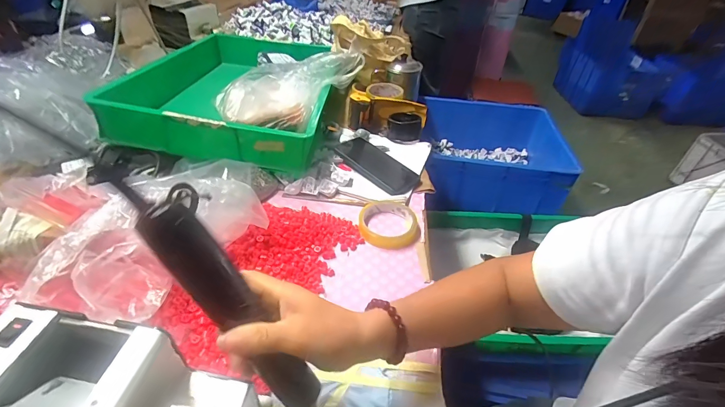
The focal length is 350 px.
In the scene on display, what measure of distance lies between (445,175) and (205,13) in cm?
92.3

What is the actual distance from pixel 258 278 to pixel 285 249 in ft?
0.674

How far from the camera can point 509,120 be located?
1434mm

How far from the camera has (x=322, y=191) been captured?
60.6 centimetres

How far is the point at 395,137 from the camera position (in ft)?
2.581

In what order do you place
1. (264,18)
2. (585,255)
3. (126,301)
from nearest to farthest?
(585,255) < (126,301) < (264,18)

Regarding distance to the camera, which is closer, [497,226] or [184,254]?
[184,254]

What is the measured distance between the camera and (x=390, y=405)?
35.9 centimetres

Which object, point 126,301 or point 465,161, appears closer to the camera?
point 126,301

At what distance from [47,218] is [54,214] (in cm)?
1.1

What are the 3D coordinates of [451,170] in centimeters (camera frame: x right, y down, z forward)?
(27.1, -10.0, 106.6)

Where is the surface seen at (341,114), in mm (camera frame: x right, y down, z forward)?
(-56, -231, 916)

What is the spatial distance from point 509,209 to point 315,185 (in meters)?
0.781

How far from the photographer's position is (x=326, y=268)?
1.596 ft

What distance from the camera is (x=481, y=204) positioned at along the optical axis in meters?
1.154

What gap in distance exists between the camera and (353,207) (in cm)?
59.6

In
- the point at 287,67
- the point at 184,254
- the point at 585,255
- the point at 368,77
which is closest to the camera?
the point at 184,254

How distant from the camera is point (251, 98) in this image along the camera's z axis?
0.659 metres

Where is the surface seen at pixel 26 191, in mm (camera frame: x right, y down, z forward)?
(-387, -14, 406)

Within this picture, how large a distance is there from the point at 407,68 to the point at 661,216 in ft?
2.496

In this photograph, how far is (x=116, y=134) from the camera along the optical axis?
2.024 feet

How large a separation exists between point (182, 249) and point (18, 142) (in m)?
0.570

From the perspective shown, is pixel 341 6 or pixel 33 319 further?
pixel 341 6
